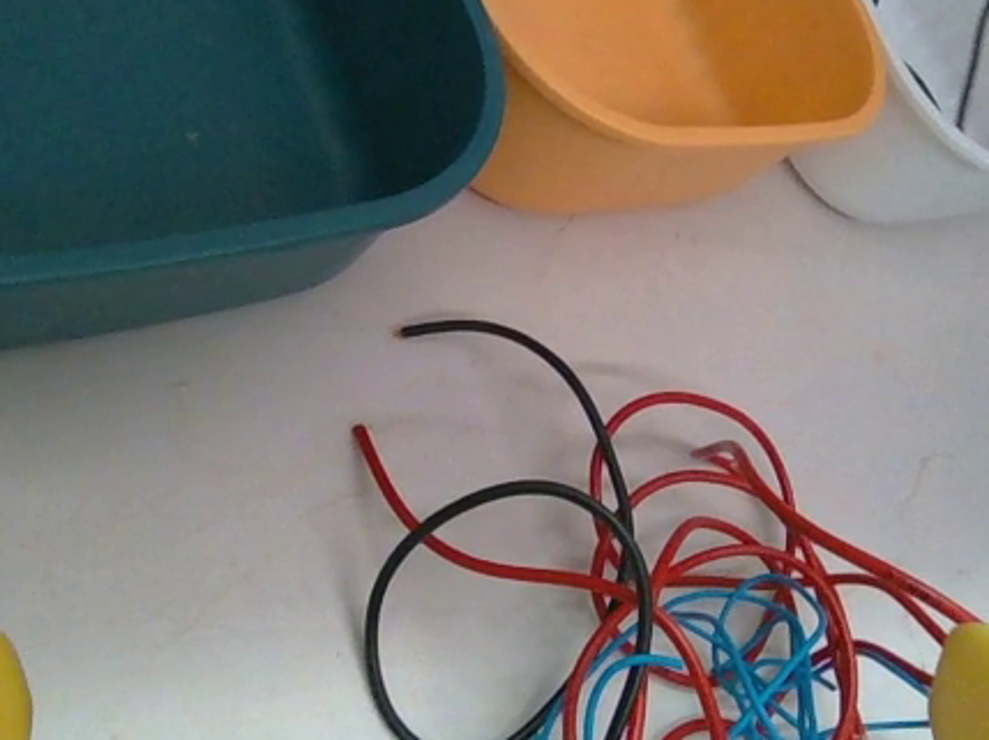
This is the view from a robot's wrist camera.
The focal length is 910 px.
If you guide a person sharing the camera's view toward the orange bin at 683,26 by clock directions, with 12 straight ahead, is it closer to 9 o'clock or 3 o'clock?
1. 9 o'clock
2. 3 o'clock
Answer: 2
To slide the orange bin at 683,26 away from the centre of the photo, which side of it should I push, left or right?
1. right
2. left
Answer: 2
